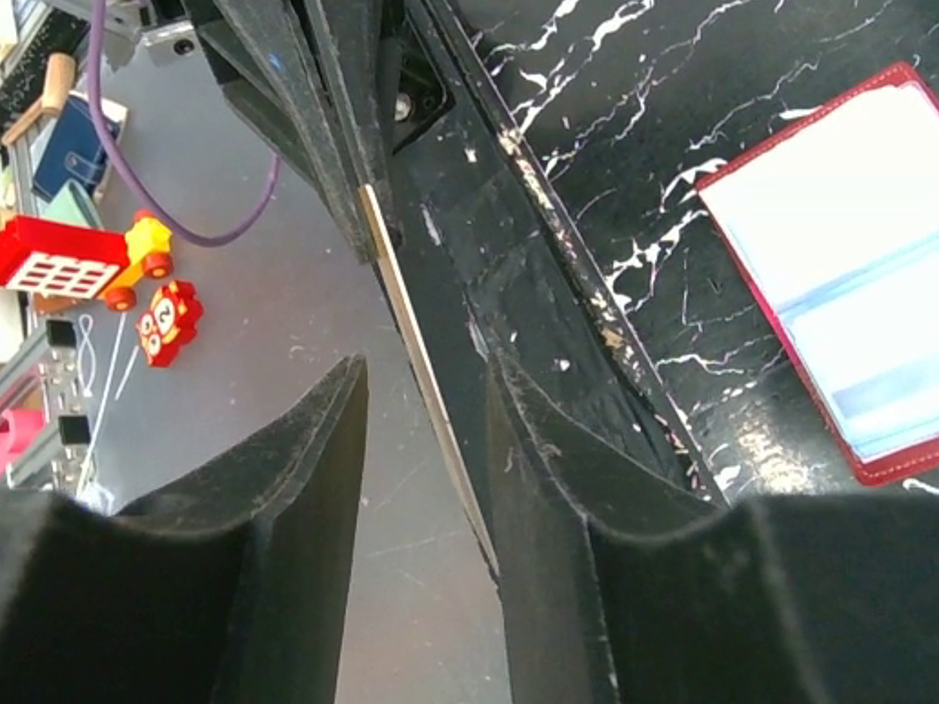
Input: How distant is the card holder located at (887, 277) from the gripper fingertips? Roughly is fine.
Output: 24 centimetres
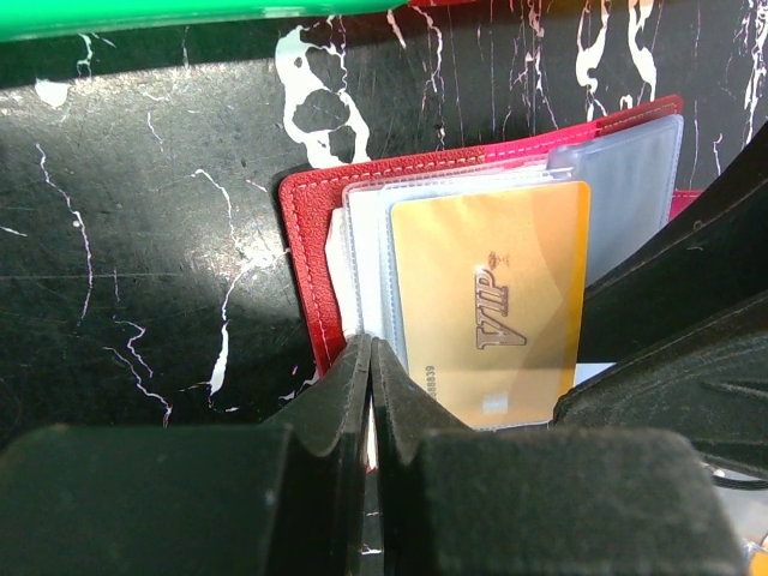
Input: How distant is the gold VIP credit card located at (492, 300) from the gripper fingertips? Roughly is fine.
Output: 4 centimetres
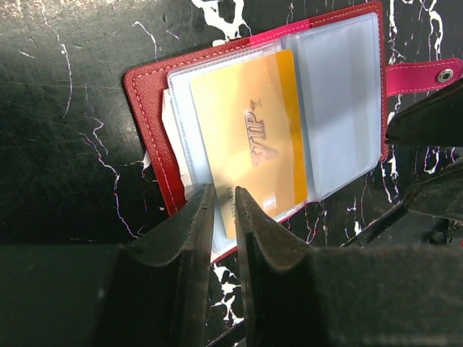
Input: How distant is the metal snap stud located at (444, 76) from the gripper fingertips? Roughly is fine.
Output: 17 centimetres
